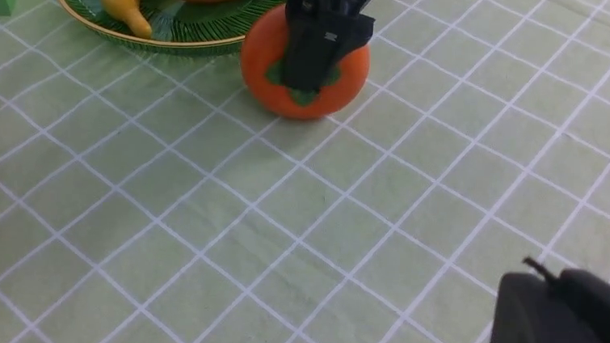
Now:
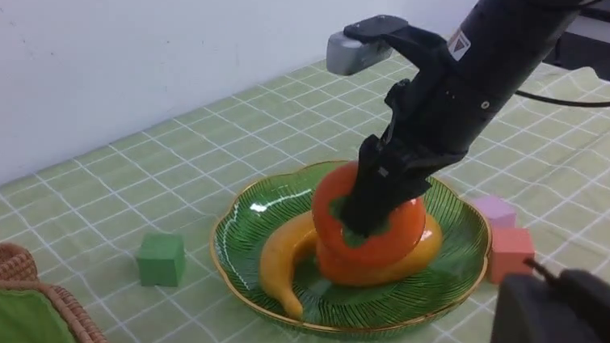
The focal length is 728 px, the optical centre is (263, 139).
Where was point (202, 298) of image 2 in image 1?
[40, 25]
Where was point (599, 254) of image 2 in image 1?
out of view
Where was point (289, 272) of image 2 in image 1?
out of view
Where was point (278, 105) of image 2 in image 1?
out of view
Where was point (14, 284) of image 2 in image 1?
out of view
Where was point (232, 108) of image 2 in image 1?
out of view
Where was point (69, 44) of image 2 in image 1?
out of view
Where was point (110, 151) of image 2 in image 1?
out of view
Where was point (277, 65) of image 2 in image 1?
out of view
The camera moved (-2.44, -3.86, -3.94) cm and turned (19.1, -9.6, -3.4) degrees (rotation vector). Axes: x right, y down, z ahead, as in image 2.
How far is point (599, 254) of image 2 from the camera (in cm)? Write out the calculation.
Match in image 1: out of view, so can't triangulate
Estimated depth: about 69.0 cm
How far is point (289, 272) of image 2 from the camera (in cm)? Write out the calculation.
Match in image 1: out of view, so can't triangulate
Estimated depth: about 63.4 cm
